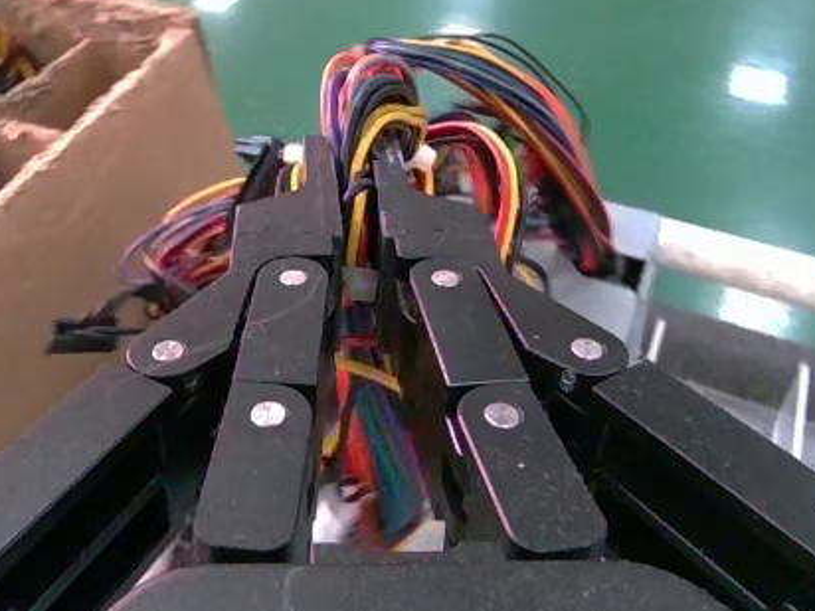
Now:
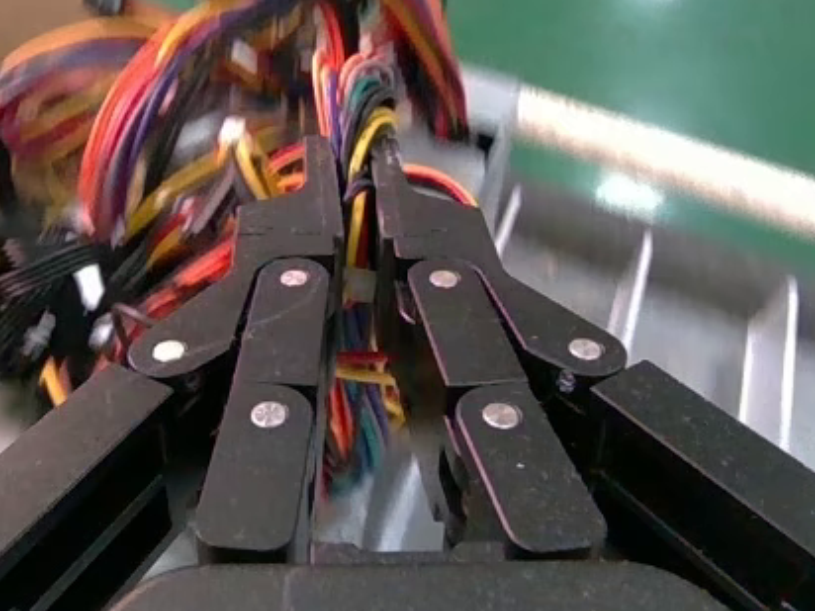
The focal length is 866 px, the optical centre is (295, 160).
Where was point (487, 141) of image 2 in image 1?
[634, 277]
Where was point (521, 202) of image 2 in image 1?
[665, 332]
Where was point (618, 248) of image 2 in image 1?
[771, 380]
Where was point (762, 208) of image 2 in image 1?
out of view
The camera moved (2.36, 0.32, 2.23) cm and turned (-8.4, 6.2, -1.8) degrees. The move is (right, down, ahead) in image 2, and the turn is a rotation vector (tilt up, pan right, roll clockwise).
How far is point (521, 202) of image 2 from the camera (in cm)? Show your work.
Match in image 1: (665, 332)
Lens distortion: small
Without the rotation = (665, 332) rotated by (8.4, -6.2, 1.8) degrees = (550, 208)
Disparity in x = 550 - 521 = 29 px
Pixels from centre = 550 - 295 = 255 px
Depth = (focal length * move right - pixels from centre * move ahead) / disparity = (866 * 2.36 - 255 * 2.23) / 29 = (2043.76 - 568.65) / 29 = 1475.11 / 29 = 50.9 cm
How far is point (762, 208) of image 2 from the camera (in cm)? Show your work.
Match in image 1: out of view, so can't triangulate
Depth ≈ 44.5 cm
